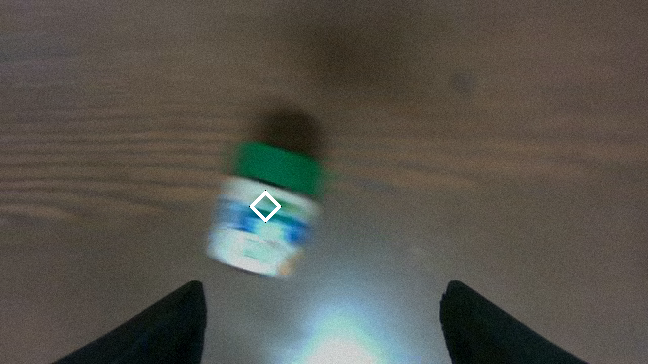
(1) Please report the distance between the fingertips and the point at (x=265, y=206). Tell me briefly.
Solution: 12.7 centimeters.
